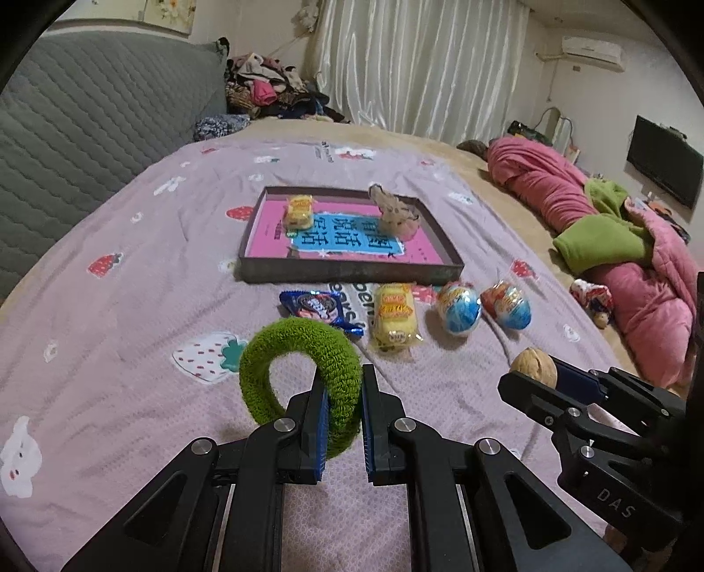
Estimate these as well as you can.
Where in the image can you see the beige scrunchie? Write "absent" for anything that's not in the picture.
396,214
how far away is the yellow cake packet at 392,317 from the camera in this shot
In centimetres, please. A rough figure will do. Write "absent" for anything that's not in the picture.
Roughly 27 cm.
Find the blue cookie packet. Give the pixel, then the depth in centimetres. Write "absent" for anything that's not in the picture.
319,308, 27 cm
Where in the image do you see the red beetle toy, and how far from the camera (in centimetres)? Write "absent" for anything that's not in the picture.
absent
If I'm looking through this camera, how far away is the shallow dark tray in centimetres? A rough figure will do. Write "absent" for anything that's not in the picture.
Roughly 34 cm.
